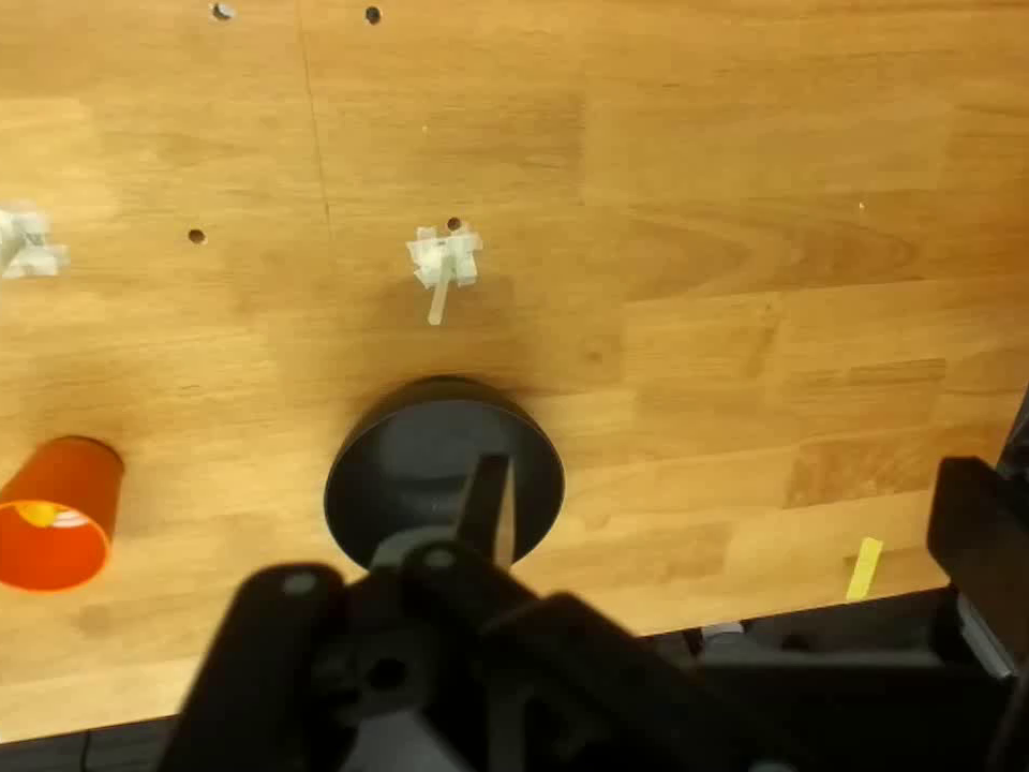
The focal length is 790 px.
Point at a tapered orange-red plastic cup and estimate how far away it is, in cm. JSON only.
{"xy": [41, 532], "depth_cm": 52.8}
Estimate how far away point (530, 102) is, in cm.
49.2
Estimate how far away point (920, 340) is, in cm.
66.4
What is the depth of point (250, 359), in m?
0.543
